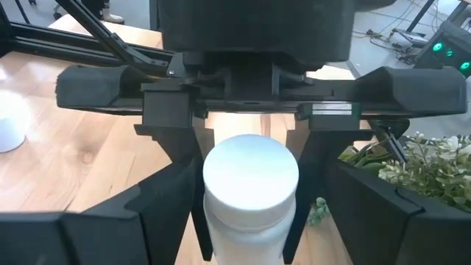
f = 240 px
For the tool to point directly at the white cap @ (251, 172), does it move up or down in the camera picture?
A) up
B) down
A
